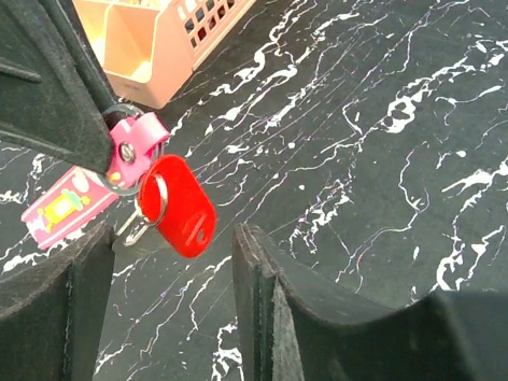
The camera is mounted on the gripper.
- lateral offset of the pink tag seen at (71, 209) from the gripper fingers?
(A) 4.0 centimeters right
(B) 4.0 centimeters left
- (B)
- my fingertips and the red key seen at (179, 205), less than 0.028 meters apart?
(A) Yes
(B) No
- (A)
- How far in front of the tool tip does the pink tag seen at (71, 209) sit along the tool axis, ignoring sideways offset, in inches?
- 0.6 inches
